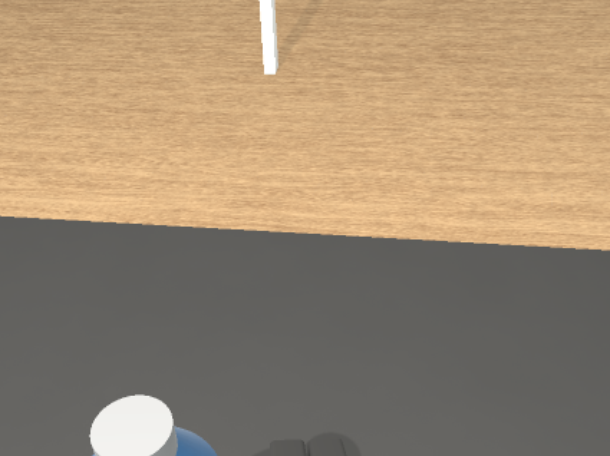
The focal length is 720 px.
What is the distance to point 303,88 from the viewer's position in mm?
2811

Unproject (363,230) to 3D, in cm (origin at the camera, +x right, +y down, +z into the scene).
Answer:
(16.8, 0.6, 206.9)

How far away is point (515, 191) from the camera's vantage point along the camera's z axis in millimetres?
2201

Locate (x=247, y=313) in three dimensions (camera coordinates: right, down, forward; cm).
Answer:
(-3.9, 5.7, 48.2)

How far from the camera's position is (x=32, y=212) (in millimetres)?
2187

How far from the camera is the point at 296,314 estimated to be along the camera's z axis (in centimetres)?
48.0

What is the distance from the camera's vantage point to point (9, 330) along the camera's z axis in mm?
475

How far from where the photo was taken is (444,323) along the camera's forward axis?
470mm

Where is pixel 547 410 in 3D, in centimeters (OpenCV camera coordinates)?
(13.7, 10.3, 41.3)

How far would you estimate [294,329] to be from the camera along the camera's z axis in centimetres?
46.9

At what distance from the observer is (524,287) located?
49.6 centimetres

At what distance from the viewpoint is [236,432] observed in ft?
1.328
